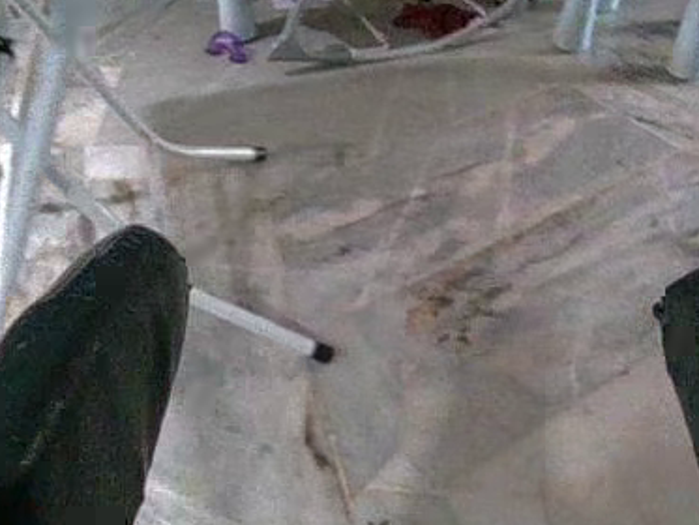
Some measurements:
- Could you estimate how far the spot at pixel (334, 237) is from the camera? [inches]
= 47.4
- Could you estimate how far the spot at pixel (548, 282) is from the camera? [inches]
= 44.4
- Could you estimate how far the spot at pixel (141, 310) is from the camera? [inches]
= 3.2
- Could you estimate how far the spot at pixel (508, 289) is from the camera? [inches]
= 43.9
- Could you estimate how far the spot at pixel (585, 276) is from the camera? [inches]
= 44.7
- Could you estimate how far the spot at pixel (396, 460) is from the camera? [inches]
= 36.3
